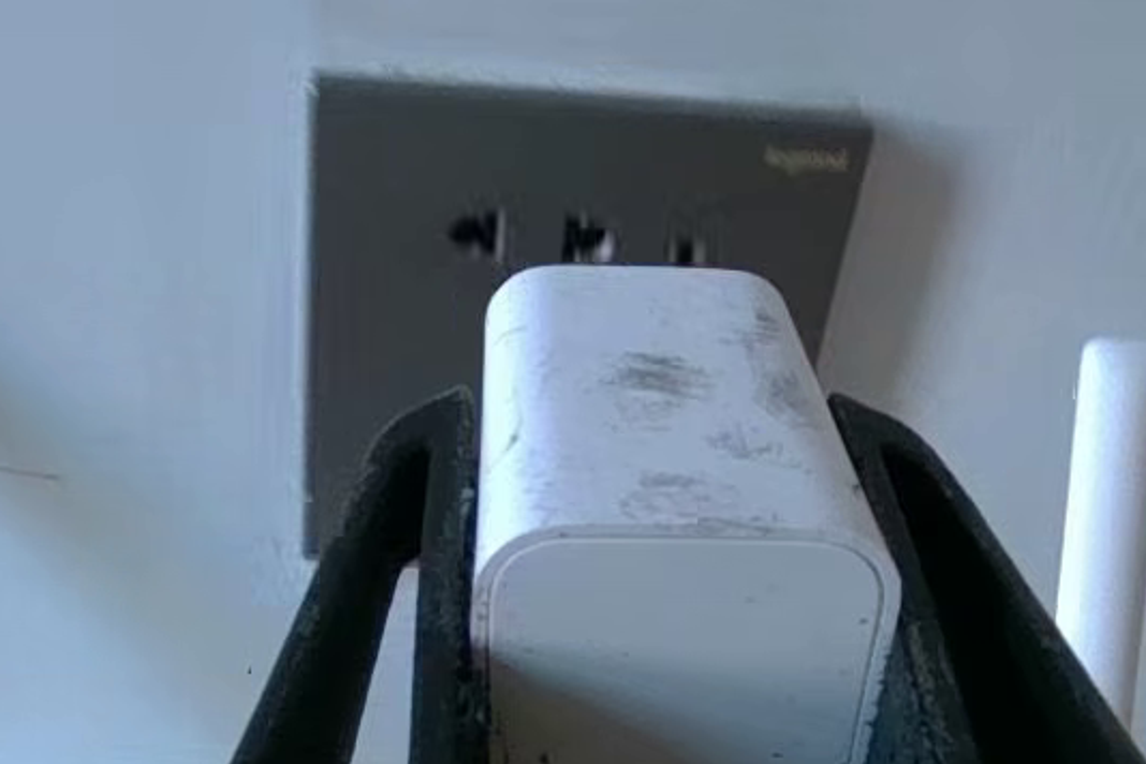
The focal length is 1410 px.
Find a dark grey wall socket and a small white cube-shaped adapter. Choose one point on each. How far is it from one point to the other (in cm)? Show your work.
Dark grey wall socket: at (473, 181), depth ≈ 23.1 cm
Small white cube-shaped adapter: at (683, 616), depth ≈ 9.7 cm
Gap in the image plane ≈ 6.4 cm
Depth gap = 23.1 - 9.7 = 13.4 cm
Total distance = sqrt(gap in the image plane^2 + depth gap^2) = sqrt(6.4^2 + 13.4^2) = 14.8 cm
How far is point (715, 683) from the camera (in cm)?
10.0
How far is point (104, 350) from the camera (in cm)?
25.2
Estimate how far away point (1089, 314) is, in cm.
27.4
